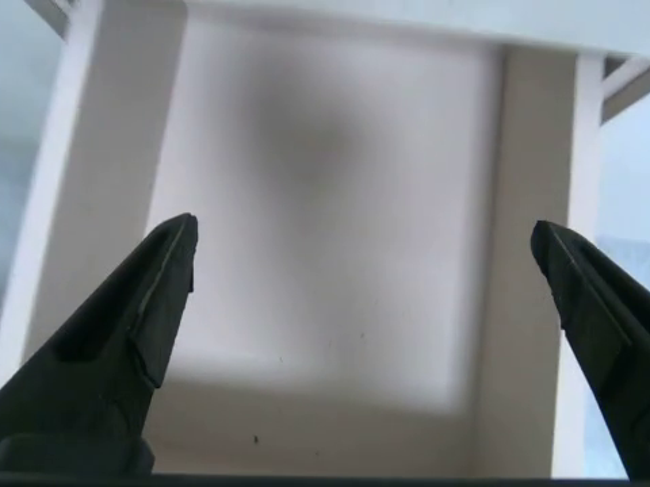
1. Range to pixel x=232, y=422 in millimeters? Digits only.
395
2. between pixel x=44, y=177 and pixel x=374, y=261 which is further from camera
pixel x=374, y=261
3. For pixel x=123, y=152 and pixel x=88, y=122, which is farther from the camera?
pixel x=123, y=152
4. I'd like the distance from the camera to pixel x=504, y=19. (in millimeters) Digits only.
216
5. Range to pixel x=285, y=277 in millimeters? Digits only.
395
6. How far is it from pixel x=504, y=19 over to pixel x=88, y=122 in millimeters? Digits only.
233
